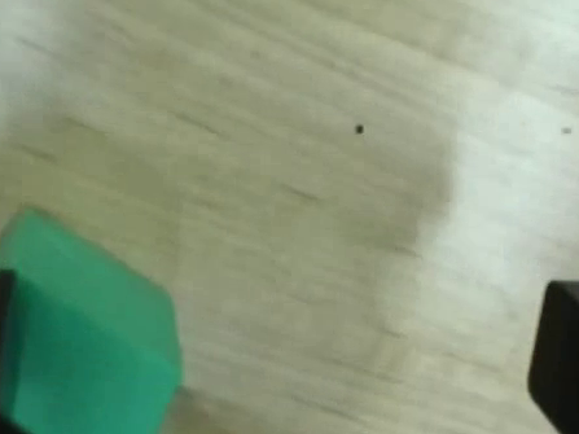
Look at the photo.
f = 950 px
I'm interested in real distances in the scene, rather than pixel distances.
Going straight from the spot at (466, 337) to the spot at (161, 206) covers 70 millimeters.
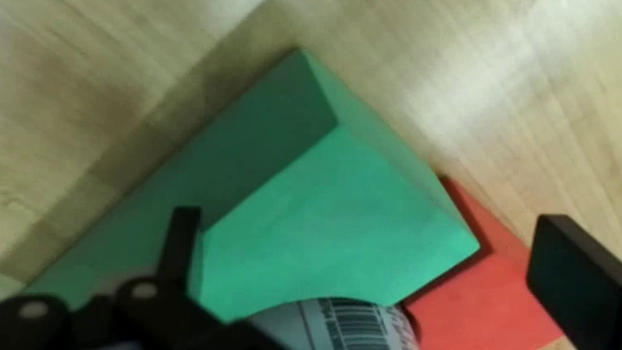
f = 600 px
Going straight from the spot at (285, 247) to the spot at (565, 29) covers 107 millimeters.
